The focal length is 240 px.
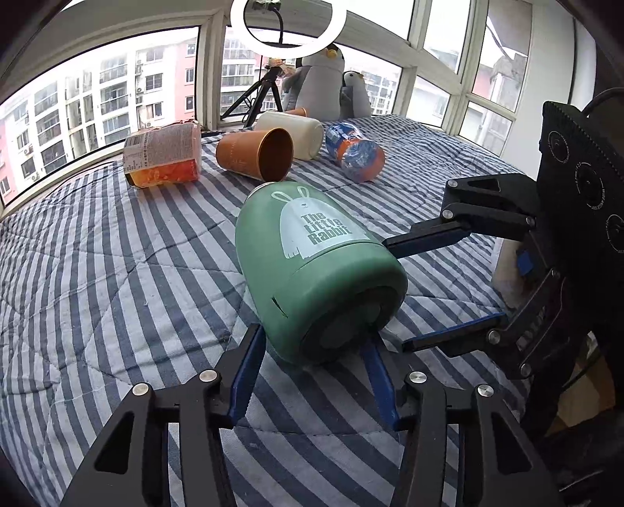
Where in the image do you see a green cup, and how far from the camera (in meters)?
[312, 268], 0.095 meters

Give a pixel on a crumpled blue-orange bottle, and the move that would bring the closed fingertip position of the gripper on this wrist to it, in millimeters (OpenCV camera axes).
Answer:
[355,150], offset (56, -192, 163)

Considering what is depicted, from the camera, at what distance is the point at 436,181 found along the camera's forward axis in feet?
1.29

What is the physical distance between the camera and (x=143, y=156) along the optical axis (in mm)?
207

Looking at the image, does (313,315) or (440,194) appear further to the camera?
(440,194)

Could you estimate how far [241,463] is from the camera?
0.279 ft

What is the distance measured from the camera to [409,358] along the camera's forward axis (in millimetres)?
139

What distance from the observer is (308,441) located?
99mm

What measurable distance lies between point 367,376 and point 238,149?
0.873ft

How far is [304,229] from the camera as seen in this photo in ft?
0.36

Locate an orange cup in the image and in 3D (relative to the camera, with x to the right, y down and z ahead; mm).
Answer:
(256, 154), at (-63, -123, 238)

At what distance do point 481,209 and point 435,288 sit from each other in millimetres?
89

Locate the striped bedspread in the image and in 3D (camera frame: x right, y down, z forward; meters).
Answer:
(116, 254), at (-0.183, -0.012, 0.168)

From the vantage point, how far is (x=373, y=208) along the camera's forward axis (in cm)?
27.4

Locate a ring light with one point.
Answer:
[288, 23]

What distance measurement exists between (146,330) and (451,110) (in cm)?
192.6

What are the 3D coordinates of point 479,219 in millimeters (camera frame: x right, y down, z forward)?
(101, -28, 118)

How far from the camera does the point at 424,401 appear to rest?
0.06 m

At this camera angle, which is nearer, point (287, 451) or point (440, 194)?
point (287, 451)

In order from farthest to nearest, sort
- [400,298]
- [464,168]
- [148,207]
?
[464,168] > [148,207] > [400,298]

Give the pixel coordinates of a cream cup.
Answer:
(293, 129)

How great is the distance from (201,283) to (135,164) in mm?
190

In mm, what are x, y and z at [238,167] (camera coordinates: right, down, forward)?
(-92, -121, 267)
